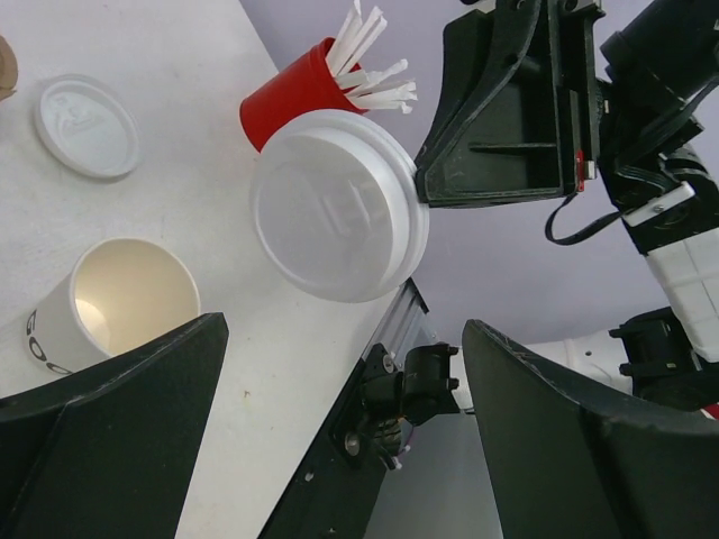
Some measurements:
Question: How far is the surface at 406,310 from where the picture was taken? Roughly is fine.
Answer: 835 mm

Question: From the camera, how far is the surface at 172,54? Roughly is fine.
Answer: 535 mm

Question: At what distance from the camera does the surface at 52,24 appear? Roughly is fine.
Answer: 415 mm

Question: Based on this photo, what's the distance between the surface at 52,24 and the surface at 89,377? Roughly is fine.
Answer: 477 mm

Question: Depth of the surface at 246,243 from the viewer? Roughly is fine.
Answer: 541 mm

